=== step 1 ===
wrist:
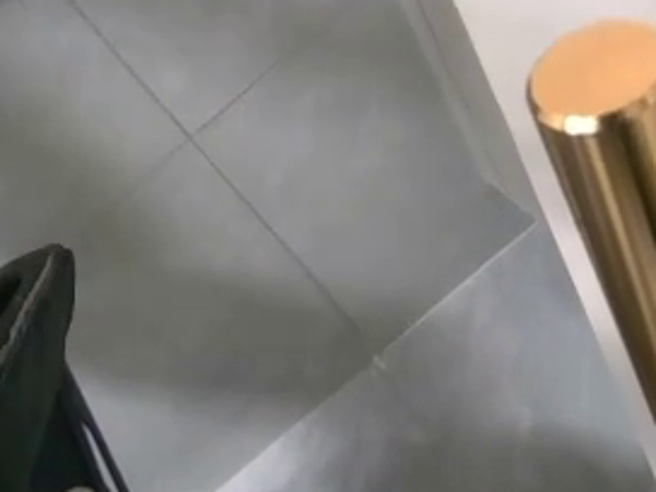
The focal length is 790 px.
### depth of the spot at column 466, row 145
75.6 centimetres

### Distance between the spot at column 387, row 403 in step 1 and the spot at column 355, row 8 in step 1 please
43.1 centimetres

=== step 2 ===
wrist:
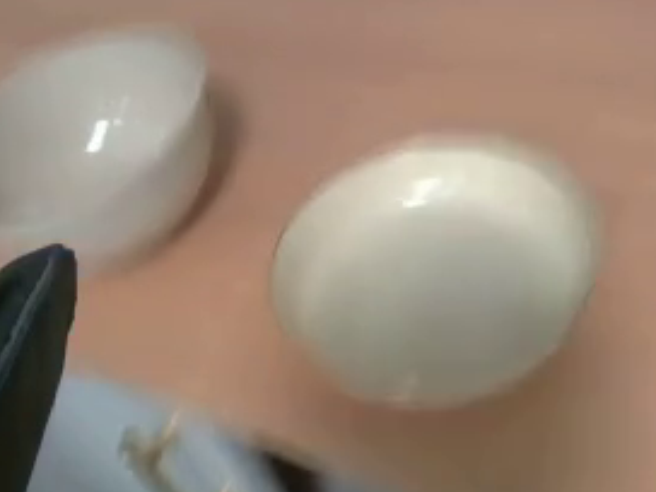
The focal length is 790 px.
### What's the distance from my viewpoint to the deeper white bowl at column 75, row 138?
46.2 centimetres

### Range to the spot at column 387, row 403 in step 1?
86.0 centimetres

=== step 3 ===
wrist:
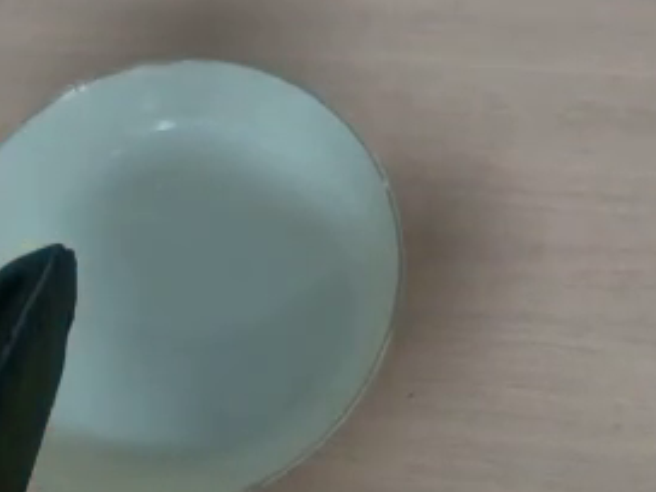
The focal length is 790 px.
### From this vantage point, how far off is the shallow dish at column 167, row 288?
25.4 centimetres

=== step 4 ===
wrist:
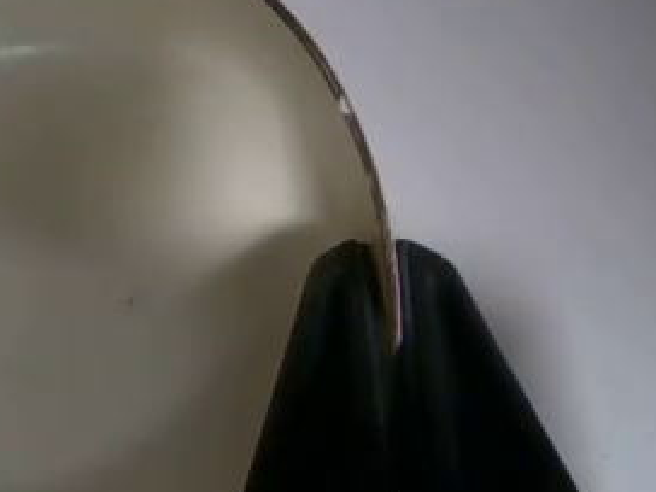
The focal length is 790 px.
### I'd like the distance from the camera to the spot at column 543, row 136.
13.8 centimetres

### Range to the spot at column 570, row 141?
13.7 centimetres

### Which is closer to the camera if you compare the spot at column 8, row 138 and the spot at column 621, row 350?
the spot at column 621, row 350

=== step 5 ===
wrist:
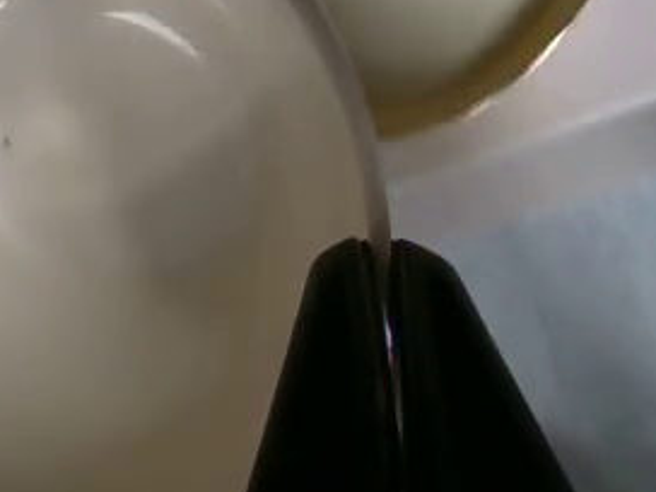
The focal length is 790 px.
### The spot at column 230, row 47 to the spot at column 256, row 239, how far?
4.1 centimetres

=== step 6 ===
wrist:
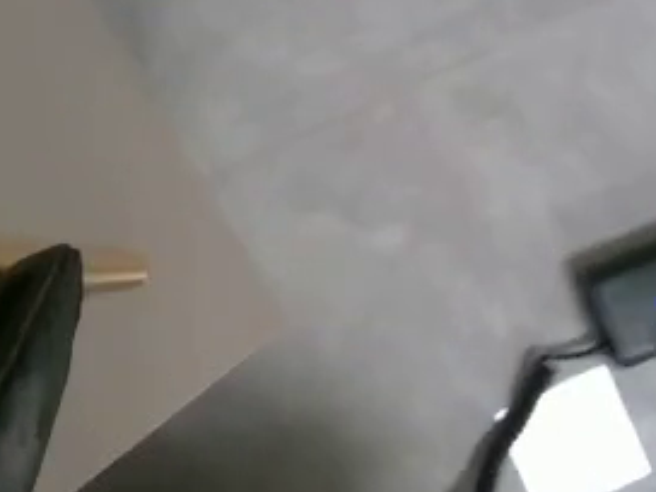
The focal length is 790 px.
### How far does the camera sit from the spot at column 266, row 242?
75.1 centimetres

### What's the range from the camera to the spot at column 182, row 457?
75.9 centimetres

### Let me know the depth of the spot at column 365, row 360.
75.8 centimetres

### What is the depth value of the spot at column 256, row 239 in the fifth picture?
17.4 centimetres

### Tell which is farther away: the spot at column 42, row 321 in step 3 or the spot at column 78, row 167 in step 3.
the spot at column 78, row 167 in step 3

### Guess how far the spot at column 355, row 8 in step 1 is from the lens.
62.2 centimetres

